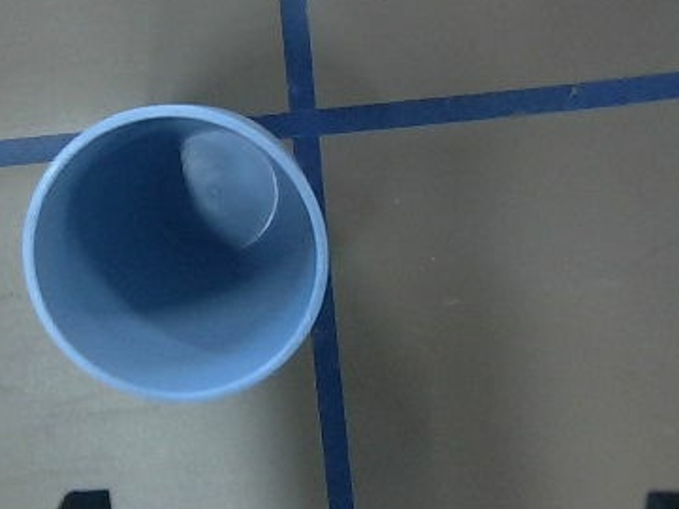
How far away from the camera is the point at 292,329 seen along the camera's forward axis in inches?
9.16

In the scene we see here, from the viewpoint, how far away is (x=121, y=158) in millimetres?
297

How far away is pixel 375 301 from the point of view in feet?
1.041

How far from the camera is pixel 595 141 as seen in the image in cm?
30.7

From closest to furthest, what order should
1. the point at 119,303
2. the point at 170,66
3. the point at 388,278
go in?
the point at 119,303 < the point at 170,66 < the point at 388,278

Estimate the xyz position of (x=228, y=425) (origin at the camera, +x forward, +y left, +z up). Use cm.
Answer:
(32.6, 4.1, -6.3)

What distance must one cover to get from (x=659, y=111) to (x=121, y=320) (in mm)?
195

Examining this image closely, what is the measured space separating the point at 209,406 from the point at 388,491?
7.4 cm

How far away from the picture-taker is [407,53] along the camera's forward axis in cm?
29.8

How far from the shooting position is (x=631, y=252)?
31.6 centimetres

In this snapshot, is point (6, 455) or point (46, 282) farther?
point (6, 455)

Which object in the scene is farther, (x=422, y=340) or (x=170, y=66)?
(x=422, y=340)

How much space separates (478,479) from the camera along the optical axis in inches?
13.15

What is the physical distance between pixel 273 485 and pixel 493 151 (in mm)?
148

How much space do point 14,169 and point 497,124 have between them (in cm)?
17.1

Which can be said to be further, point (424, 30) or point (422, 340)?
point (422, 340)

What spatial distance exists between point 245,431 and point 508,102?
153 millimetres

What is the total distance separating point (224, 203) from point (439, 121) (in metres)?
0.081

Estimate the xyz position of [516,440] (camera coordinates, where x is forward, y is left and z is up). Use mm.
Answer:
(331, -65, -69)

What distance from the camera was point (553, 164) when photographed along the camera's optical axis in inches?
12.13

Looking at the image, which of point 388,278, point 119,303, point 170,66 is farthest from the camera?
point 388,278

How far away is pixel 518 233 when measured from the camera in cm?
31.3

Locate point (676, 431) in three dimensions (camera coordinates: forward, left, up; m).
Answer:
(0.332, -0.124, -0.065)
